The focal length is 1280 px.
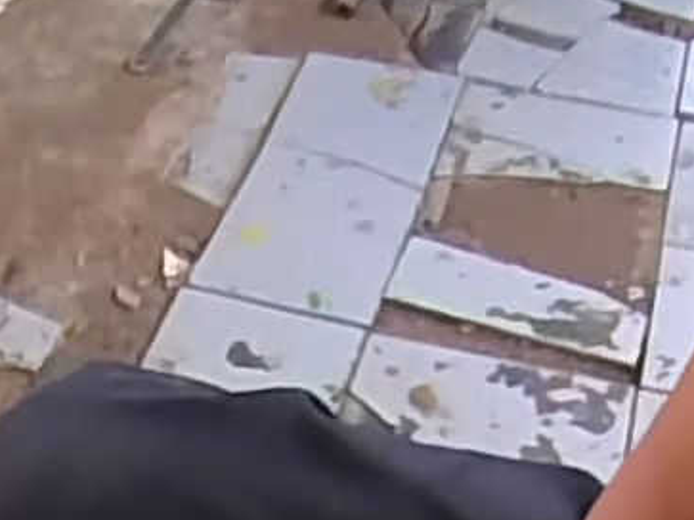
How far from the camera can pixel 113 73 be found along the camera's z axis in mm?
1526

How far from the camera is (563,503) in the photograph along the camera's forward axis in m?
0.522

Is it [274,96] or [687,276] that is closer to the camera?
[687,276]

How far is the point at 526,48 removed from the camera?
151.3 cm

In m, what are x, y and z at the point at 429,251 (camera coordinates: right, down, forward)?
(0.082, -0.009, 1.274)

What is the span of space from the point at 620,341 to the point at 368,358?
238 mm

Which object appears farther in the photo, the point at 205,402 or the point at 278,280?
the point at 278,280

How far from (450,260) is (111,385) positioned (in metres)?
0.797

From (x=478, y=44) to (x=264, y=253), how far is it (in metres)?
0.437

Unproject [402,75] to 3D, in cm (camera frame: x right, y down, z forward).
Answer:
(6.4, -21.5, 148.1)

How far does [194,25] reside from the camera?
1583 millimetres

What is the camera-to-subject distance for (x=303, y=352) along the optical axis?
3.983ft

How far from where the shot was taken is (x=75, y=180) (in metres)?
1.359

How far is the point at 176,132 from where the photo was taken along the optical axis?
1.433m

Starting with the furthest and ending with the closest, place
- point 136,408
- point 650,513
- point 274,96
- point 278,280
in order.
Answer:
1. point 274,96
2. point 278,280
3. point 136,408
4. point 650,513

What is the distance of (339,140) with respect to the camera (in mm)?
1401

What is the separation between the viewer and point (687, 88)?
1.463 meters

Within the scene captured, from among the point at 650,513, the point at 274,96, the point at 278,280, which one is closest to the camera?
the point at 650,513

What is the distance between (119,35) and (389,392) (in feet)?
2.161

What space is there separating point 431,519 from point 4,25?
4.139 feet

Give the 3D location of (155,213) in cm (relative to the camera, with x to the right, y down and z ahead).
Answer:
(-20.0, -4.9, 133.0)

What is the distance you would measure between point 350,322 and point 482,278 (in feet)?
0.460
